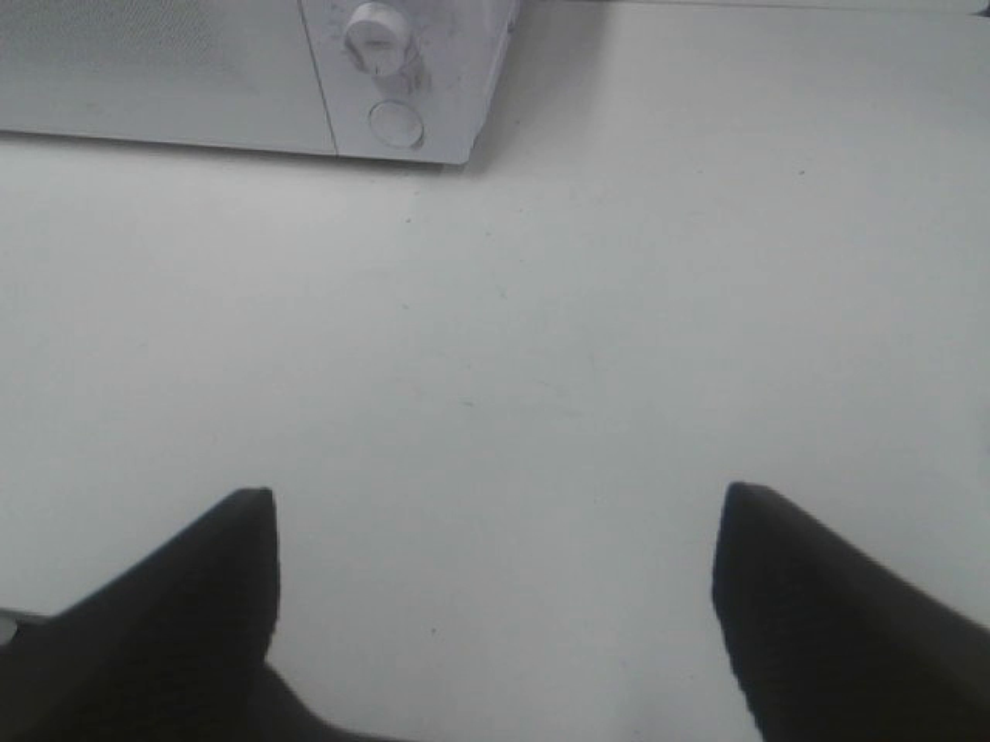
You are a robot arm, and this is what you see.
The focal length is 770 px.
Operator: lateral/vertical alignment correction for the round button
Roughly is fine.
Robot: 0.06 m to the left / 0.03 m up
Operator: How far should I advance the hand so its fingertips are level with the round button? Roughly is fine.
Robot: 0.41 m
